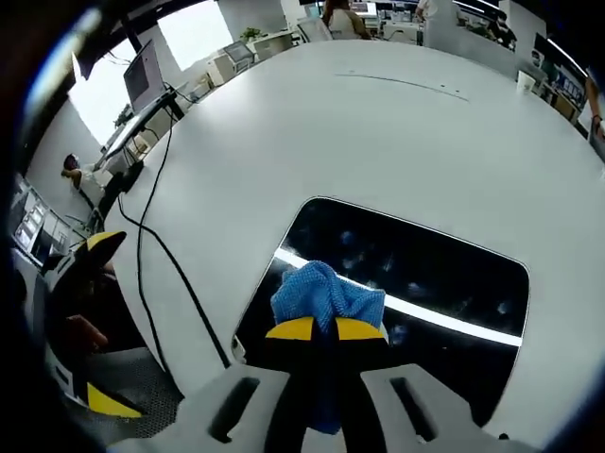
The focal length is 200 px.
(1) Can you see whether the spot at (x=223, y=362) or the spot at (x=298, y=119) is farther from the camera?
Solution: the spot at (x=298, y=119)
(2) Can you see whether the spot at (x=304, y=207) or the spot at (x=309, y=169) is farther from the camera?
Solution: the spot at (x=309, y=169)
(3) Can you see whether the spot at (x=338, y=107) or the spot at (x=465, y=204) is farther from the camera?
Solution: the spot at (x=338, y=107)
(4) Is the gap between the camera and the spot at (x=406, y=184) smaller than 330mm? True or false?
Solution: true
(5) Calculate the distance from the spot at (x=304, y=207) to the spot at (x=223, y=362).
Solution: 153mm
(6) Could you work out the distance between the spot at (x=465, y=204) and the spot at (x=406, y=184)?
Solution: 63mm
